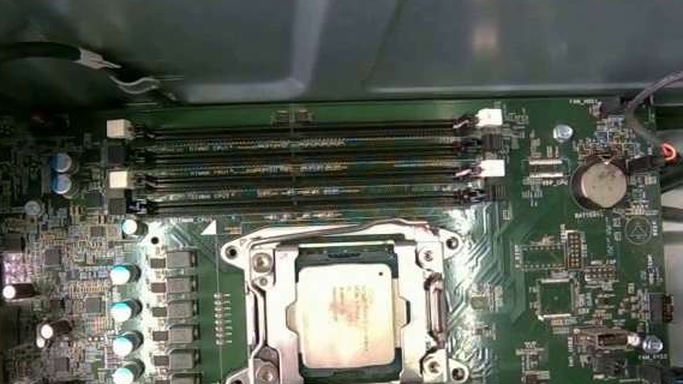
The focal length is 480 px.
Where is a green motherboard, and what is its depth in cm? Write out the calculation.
Pixel: (523, 203)
Edges: (22, 313), (668, 308)
Span in pixels = sqrt((668 - 22)^2 + (313 - 308)^2) = 646 px
True span ≈ 27.4 cm
Distance from the camera = focal length * true span / span in pixels = 480 * 27.4 / 646 = 20.4 cm
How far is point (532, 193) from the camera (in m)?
0.207
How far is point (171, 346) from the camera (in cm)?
19.8
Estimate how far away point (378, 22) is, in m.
0.140
